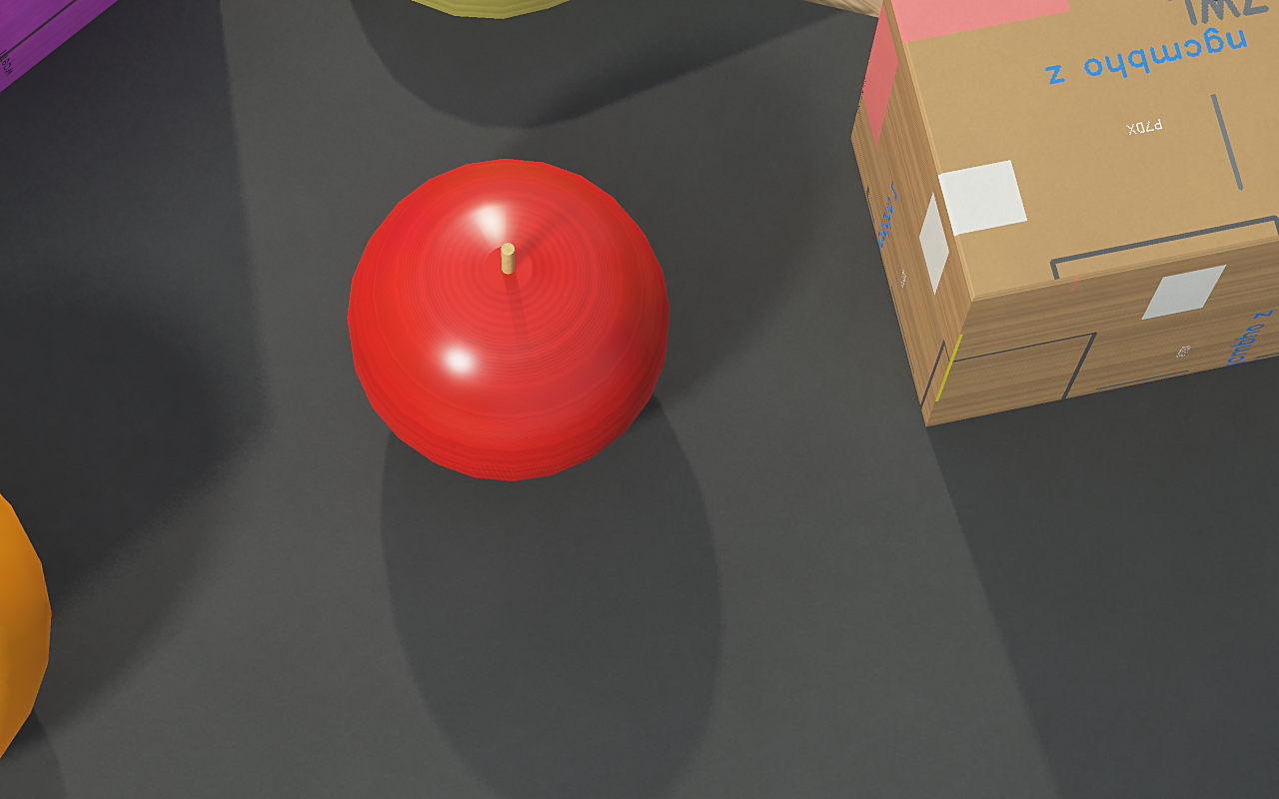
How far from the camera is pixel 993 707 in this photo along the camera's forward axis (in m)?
0.68

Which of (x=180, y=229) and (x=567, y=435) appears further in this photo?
(x=180, y=229)

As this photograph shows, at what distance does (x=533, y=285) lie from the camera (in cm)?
63.9

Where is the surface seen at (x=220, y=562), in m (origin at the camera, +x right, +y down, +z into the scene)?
(-0.086, 0.033, 0.681)

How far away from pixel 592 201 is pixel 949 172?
7.2cm

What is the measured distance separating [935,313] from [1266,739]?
0.366 ft

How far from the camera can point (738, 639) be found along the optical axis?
26.73 inches

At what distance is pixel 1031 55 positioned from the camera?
0.64 meters

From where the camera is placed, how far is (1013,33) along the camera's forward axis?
0.64m

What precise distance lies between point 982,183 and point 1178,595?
109 millimetres

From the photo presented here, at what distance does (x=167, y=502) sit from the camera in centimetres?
68.4

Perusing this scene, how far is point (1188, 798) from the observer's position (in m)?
0.67

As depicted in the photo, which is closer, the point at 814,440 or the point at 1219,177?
the point at 1219,177

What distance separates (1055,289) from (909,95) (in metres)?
0.05

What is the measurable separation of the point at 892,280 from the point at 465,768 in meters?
0.14

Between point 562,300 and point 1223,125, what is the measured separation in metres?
0.13

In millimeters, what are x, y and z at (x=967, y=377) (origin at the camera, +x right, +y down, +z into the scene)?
(66, -4, 667)

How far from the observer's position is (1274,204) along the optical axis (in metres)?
0.63

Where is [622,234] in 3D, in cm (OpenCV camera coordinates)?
(-0.3, -3.2, 65.3)

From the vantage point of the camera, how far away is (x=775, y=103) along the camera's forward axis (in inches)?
28.22

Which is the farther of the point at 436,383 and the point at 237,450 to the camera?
the point at 237,450
